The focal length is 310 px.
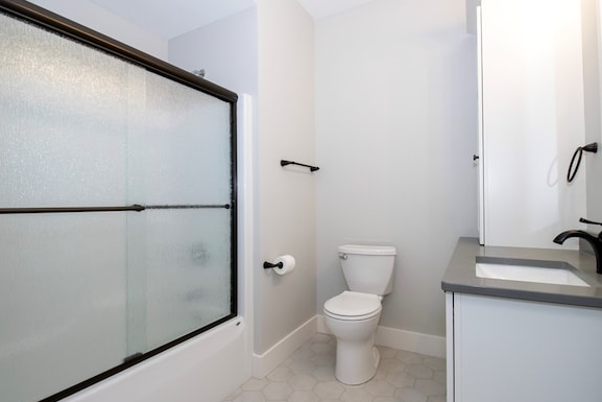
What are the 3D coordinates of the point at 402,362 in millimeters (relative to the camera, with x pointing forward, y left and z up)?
(2018, -665, -1063)

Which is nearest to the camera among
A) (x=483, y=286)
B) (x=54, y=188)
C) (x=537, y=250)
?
(x=483, y=286)

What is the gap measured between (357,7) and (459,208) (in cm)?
168

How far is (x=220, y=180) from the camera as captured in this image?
1.85m

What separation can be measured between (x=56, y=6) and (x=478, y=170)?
2609 millimetres

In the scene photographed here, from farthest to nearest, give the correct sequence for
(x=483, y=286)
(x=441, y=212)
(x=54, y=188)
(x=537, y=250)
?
(x=441, y=212) → (x=537, y=250) → (x=54, y=188) → (x=483, y=286)

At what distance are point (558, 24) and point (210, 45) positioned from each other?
1.98 m

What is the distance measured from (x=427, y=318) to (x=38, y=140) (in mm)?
2332

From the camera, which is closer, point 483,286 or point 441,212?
point 483,286

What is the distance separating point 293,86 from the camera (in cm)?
227

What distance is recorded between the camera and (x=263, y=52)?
195cm

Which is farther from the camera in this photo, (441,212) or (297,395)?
(441,212)

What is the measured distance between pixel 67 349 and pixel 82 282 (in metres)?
0.24

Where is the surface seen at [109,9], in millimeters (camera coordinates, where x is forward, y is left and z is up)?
(2057, 1258, 1250)

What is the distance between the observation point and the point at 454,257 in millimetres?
1348

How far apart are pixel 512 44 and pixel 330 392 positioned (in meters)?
2.08

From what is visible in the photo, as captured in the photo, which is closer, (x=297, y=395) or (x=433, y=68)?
(x=297, y=395)

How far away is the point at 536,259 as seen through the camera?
1.30 meters

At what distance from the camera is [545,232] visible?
1541 mm

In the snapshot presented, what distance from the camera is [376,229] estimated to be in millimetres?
2318

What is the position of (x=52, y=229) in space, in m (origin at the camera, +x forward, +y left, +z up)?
(1.12, 0.90, -0.10)

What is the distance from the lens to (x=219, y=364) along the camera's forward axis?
65.4 inches

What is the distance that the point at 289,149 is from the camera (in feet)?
7.25
